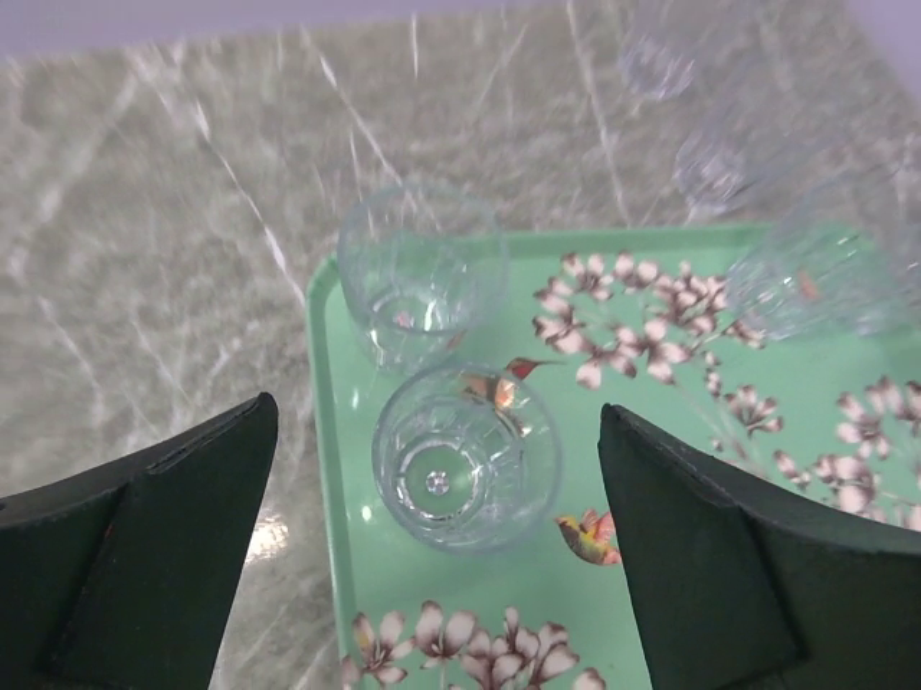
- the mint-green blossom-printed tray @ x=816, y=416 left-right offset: 25.6 cm right.
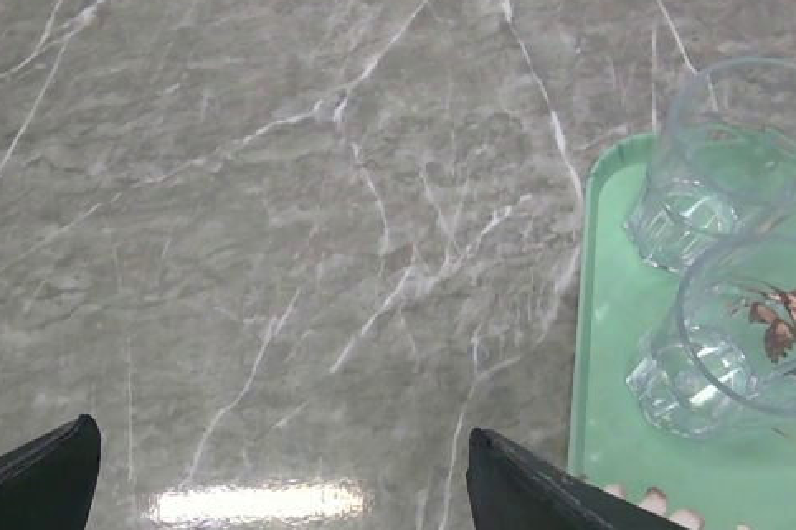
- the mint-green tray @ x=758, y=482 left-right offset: 24.1 cm right.
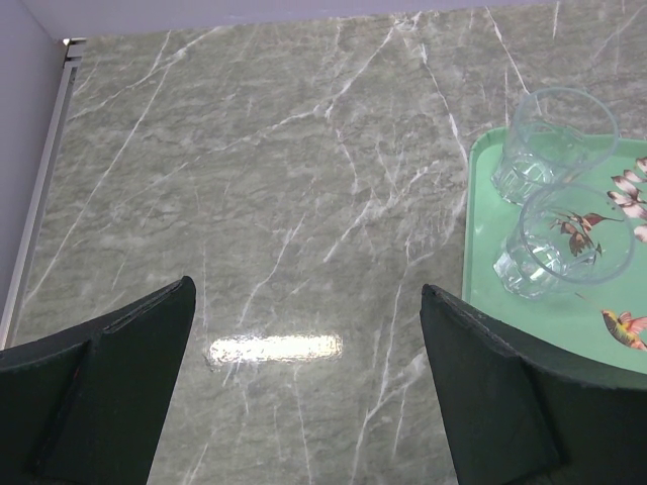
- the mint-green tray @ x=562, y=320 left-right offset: 22.5 cm right.
